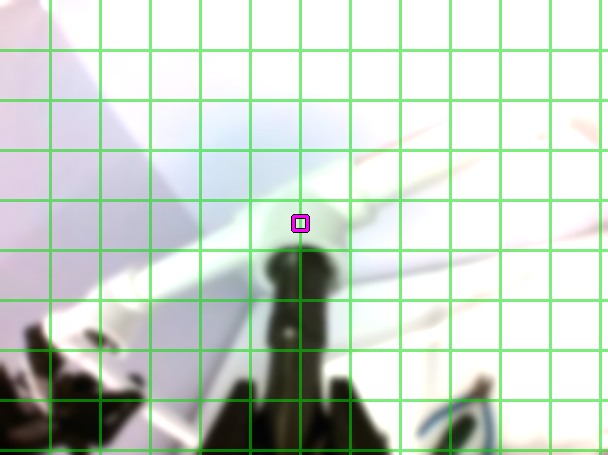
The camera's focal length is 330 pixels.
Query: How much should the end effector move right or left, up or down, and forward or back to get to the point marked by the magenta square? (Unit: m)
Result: 0.002 to the right, 0.036 up and 0.048 forward
